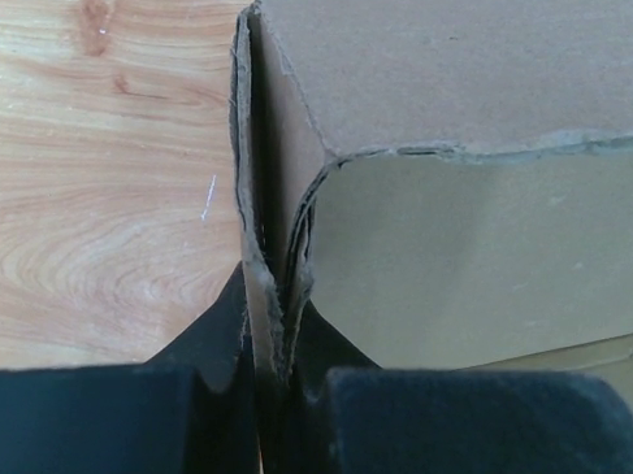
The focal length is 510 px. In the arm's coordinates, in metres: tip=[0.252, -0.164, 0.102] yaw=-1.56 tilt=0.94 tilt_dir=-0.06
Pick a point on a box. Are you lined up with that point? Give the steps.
Box: pixel (519, 205)
Where the gripper would land if lowered vertically: (254, 267)
Error right in the picture ~ 0.091 m
Error up in the picture ~ 0.026 m
Picture right, in the arm's axes = (cos(yaw), sin(yaw)) = (cos(-1.56), sin(-1.56)) = (0.011, -1.000)
Picture up, in the arm's axes = (-sin(yaw), cos(yaw)) = (1.000, 0.011)
Move = error right * picture right + error up * picture up = 0.091 * (0.011, -1.000) + 0.026 * (1.000, 0.011) = (0.027, -0.091) m
New position = tip + move = (0.252, -0.164) + (0.027, -0.091) = (0.279, -0.255) m
Length of the move = sqrt(0.027**2 + (-0.091)**2) = 0.095 m
Lined up (within 0.02 m)? 0.095 >= 0.02, so no
